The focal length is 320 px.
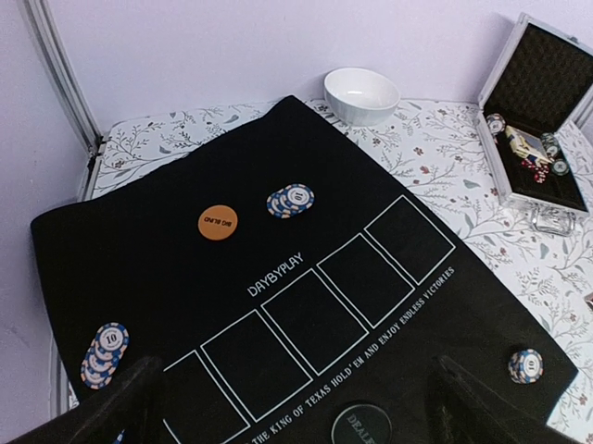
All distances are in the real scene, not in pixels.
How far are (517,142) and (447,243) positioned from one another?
0.292 meters

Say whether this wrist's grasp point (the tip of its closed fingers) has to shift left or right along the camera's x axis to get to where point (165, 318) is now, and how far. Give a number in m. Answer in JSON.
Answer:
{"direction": "left", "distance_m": 0.137}

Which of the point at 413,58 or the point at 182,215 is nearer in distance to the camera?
the point at 182,215

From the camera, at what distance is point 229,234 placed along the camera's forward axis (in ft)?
1.198

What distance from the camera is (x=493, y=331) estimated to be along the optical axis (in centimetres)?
30.8

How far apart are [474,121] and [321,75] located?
0.313 m

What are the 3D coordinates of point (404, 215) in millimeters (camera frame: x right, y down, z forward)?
(138, -4, 376)

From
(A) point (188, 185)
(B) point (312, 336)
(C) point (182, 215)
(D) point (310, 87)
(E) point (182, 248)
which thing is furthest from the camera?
(D) point (310, 87)

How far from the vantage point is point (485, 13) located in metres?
0.390

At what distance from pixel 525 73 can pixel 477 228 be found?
0.309 m

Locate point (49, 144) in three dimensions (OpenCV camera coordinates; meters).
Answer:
(-0.360, -0.109, 0.361)

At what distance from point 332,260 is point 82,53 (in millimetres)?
466

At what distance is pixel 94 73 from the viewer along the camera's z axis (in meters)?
0.390

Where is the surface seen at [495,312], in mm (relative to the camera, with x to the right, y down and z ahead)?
(245, 114, 319)

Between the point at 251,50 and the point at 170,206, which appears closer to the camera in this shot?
the point at 170,206

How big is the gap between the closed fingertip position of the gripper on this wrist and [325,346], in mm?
224

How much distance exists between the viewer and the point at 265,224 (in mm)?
376

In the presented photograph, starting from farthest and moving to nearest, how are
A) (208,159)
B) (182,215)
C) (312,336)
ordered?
(208,159) > (182,215) > (312,336)

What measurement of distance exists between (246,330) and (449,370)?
257 millimetres

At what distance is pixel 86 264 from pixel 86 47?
0.314 metres

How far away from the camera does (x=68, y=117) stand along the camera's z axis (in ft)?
1.337

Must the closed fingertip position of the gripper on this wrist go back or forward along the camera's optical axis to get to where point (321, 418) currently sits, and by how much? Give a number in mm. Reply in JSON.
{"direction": "forward", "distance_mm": 167}

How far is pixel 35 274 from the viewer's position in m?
0.314

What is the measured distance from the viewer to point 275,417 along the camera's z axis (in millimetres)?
260

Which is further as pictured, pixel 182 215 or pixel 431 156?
pixel 431 156

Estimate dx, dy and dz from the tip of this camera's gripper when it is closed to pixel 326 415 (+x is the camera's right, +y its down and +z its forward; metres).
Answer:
(0.032, 0.138, 0.169)

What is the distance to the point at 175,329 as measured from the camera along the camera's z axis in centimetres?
30.1
